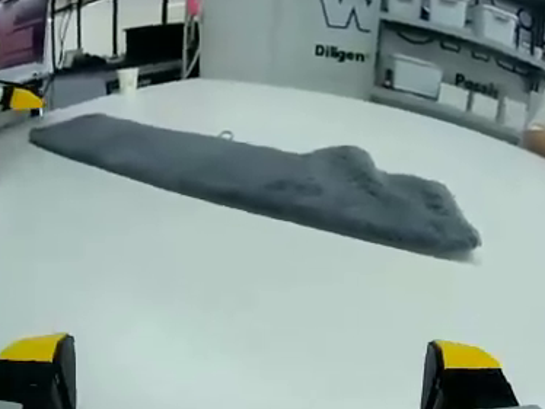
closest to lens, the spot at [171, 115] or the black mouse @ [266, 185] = Not in view.
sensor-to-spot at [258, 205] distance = 31.5 centimetres.
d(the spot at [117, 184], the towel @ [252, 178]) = 16.5 centimetres.
